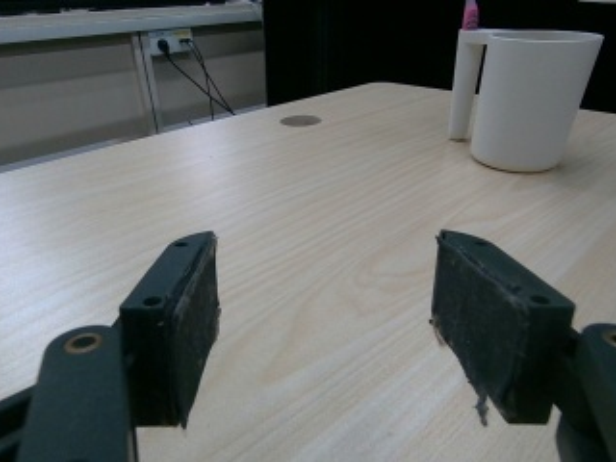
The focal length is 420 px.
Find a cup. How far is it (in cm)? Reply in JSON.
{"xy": [539, 62], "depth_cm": 28.4}
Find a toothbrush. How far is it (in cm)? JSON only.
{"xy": [474, 20], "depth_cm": 35.7}
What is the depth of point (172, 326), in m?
0.070
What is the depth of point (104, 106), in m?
1.476
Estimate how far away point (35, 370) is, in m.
0.170
